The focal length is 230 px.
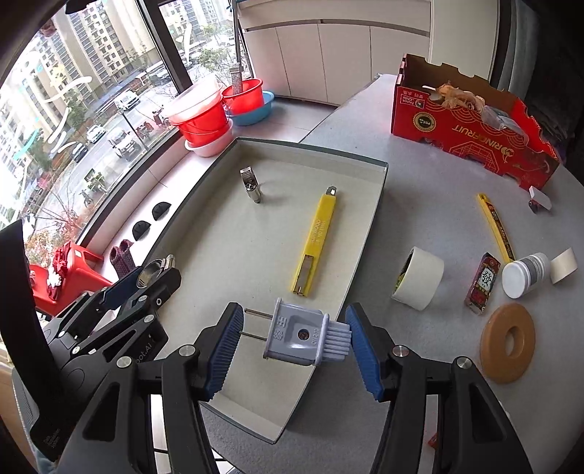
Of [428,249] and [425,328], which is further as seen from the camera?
[428,249]

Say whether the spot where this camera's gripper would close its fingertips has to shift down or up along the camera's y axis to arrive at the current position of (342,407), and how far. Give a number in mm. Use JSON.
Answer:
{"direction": "down", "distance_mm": 99}

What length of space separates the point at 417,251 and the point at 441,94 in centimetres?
39.9

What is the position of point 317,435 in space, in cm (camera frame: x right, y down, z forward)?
(2.0, 16.2, 14.6)

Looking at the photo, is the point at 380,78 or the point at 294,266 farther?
the point at 380,78

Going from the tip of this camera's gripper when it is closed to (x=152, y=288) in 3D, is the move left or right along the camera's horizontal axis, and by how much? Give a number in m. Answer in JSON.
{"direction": "left", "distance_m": 0.104}

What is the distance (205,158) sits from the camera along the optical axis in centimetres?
123.0

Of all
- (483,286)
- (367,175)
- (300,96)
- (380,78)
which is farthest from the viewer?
(300,96)

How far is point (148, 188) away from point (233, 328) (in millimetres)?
1490

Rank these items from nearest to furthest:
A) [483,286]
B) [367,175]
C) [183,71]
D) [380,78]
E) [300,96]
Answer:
[483,286], [367,175], [380,78], [183,71], [300,96]

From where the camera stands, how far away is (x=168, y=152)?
118.9cm

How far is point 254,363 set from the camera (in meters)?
0.18

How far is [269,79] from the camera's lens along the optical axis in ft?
4.10

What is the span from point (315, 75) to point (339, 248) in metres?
1.33

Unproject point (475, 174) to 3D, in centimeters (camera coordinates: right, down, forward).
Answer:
(26.7, -11.0, 23.9)

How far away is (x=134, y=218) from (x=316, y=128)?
130.8cm

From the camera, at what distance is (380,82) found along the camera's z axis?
0.39 meters

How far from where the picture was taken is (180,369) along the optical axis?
0.206 ft

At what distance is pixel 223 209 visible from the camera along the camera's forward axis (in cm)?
26.5

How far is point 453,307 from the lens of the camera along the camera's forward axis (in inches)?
6.88

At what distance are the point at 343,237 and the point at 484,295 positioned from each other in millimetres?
163

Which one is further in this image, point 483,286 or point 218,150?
point 218,150

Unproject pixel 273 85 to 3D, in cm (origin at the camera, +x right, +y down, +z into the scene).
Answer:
(-14.9, -116.6, 128.6)

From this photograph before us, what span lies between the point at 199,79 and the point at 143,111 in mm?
432

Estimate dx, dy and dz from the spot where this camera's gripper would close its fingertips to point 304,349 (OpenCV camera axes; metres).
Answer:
(0.004, 0.011, -0.030)

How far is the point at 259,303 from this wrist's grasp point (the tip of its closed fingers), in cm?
8.5

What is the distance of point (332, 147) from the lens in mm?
294
